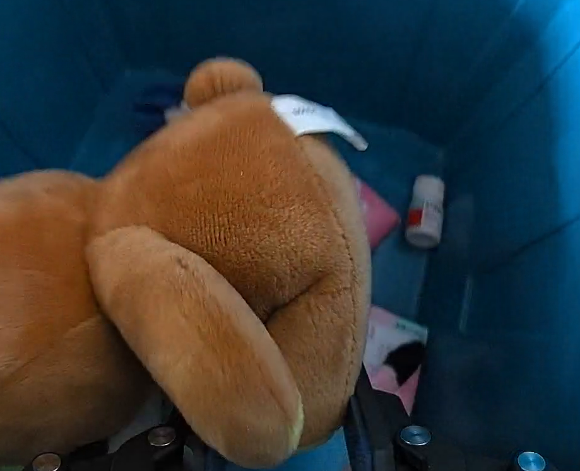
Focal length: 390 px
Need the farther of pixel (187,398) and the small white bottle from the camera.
Of pixel (187,398) and the small white bottle, the one farther from the camera is the small white bottle.

